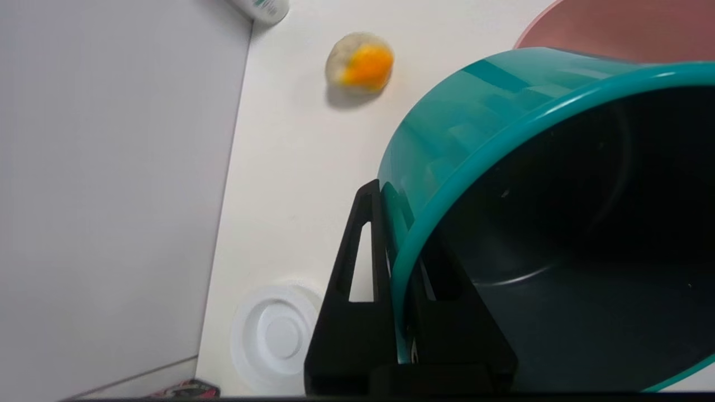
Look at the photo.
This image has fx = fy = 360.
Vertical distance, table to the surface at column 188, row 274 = 1.3 in
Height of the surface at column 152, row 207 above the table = 3.5 in
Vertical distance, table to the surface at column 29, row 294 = 6.9 in
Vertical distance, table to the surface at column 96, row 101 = 6.1 in
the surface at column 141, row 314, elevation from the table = 3.2 in
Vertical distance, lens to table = 12.9 in
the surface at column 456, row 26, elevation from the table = 0.0 in
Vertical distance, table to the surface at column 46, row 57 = 7.6 in
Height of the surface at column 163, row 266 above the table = 2.6 in
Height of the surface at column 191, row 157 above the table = 2.1 in
